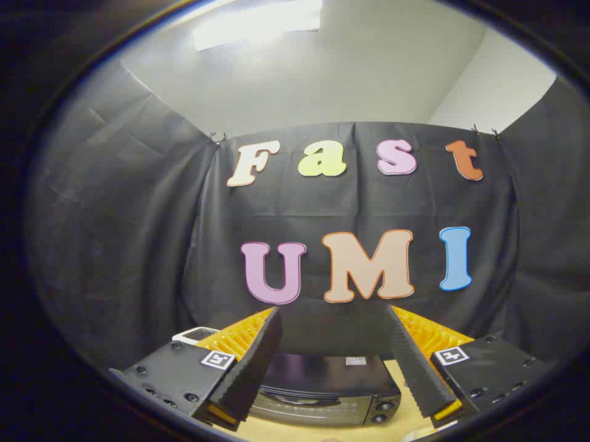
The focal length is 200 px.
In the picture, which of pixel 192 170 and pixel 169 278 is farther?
pixel 192 170

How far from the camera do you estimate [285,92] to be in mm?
1867

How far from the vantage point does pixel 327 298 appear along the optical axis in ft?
2.238

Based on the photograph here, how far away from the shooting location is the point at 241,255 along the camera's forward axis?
835 millimetres

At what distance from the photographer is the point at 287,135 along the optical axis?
3.502ft

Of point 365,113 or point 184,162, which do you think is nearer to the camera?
point 184,162

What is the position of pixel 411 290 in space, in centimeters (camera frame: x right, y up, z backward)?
(42.0, -29.6, -61.2)

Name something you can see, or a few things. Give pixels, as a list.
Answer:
- black toaster oven [324, 390]
- black cloth wall [140, 245]
- light wooden table [404, 417]

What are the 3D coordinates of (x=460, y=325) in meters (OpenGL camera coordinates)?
(0.660, -0.510, -0.512)

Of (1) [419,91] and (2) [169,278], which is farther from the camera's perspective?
(1) [419,91]

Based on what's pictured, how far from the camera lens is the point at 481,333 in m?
0.466

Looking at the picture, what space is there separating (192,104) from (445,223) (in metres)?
2.940

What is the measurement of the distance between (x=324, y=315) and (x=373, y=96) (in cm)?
251.1

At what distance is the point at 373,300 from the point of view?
0.639 metres

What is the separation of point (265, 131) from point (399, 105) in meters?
1.878

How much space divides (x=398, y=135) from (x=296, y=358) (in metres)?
1.241

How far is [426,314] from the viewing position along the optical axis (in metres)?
0.571

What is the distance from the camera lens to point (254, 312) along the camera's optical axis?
0.745 metres
